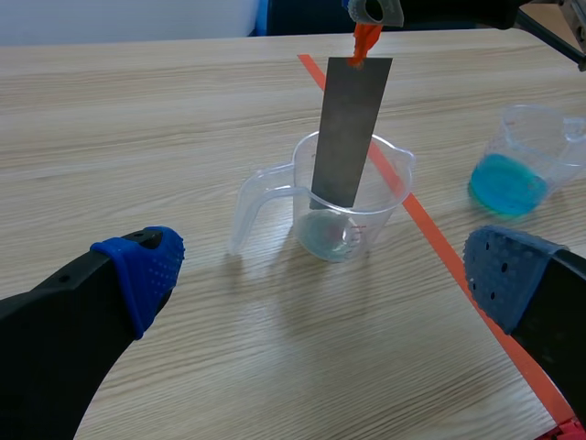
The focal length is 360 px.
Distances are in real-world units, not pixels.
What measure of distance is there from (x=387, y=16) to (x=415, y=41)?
53.3 cm

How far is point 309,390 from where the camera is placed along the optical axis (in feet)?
0.830

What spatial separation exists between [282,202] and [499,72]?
19.53 inches

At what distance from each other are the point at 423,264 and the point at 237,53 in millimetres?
397

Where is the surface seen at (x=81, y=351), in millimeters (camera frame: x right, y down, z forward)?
(-46, 26, 76)

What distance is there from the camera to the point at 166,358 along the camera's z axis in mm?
252

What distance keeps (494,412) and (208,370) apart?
210mm

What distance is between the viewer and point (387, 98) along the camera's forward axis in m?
0.503

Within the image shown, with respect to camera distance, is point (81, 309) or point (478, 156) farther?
point (478, 156)

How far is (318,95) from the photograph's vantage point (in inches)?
18.95

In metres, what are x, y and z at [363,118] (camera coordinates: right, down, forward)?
(0.044, -0.072, 0.237)

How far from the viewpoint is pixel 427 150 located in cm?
44.2

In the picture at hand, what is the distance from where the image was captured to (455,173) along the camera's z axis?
421mm

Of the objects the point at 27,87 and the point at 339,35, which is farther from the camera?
the point at 339,35

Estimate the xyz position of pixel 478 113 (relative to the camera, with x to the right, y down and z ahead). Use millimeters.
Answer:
(263, -165, 514)

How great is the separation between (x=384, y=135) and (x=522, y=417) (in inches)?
12.63

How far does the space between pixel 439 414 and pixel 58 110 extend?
46.9 cm

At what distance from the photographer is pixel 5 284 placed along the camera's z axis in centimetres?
26.7

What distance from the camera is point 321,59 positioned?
545 millimetres

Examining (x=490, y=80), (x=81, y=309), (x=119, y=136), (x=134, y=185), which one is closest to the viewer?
(x=81, y=309)

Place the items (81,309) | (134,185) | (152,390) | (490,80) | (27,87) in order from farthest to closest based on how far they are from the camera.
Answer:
(490,80), (27,87), (134,185), (152,390), (81,309)

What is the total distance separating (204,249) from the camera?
311 millimetres

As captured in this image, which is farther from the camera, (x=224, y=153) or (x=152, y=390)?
(x=224, y=153)
